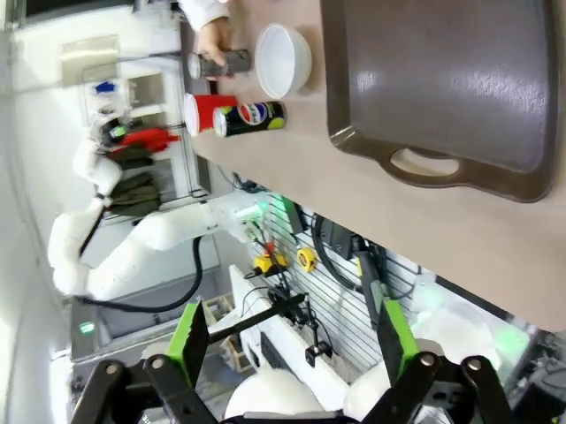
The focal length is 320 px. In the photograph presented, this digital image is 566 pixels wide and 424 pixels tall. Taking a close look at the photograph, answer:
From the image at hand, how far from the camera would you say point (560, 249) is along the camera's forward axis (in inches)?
7.99

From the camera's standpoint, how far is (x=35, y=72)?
2892mm

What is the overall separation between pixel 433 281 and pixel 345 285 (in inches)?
10.89

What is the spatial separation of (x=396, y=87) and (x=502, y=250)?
20.6 centimetres

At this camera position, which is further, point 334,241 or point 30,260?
point 30,260

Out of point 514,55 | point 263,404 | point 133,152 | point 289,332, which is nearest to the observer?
point 514,55

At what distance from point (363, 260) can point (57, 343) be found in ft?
13.849

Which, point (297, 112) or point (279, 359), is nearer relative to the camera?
point (297, 112)

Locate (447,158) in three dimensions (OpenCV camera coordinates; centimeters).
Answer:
(16.4, -6.1, 28.9)

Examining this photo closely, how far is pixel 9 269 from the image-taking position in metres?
2.419

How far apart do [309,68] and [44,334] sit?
4.046 metres

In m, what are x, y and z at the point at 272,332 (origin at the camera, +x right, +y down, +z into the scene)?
(-0.040, 0.423, 1.138)

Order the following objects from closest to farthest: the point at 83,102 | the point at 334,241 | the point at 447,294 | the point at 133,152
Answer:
the point at 447,294 < the point at 334,241 < the point at 83,102 < the point at 133,152

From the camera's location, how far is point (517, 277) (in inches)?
9.75

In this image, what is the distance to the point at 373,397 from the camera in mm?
359

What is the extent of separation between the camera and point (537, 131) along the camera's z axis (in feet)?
0.650

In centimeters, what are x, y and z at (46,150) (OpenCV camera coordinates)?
(-305.8, -88.0, 325.6)

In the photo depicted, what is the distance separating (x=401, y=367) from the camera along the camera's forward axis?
0.094 m

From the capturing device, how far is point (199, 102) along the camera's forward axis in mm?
649

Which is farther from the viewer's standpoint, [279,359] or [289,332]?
[279,359]

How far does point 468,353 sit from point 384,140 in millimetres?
344

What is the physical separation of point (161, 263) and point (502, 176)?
4875mm

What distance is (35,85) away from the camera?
2.943 m
